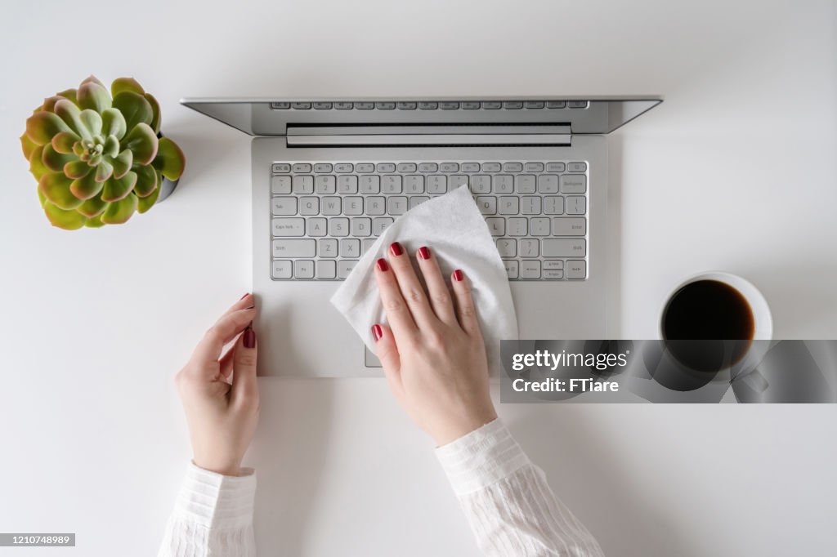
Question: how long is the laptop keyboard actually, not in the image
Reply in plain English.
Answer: Estimated 27.3 cm.

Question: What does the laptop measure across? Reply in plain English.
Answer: 30.7 cm or so.

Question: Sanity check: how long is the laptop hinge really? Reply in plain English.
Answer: 24.4 cm or so.

